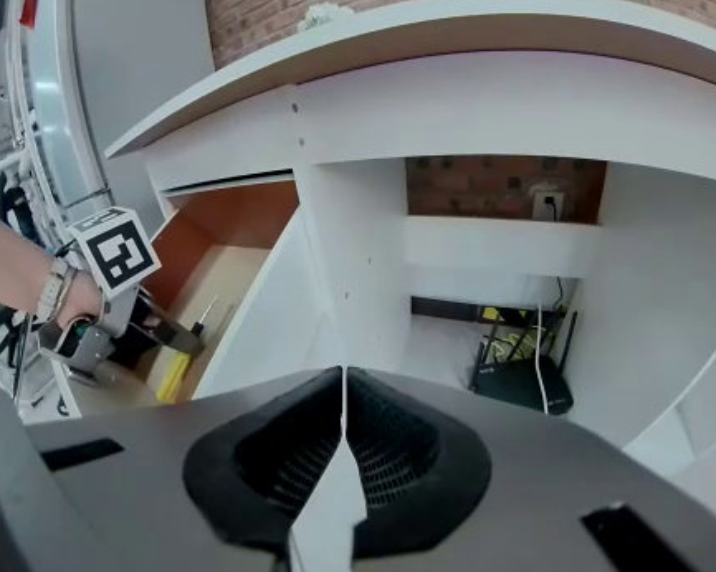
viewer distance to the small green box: can't see any small green box
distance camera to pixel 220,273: 395 mm
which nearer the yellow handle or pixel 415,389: pixel 415,389
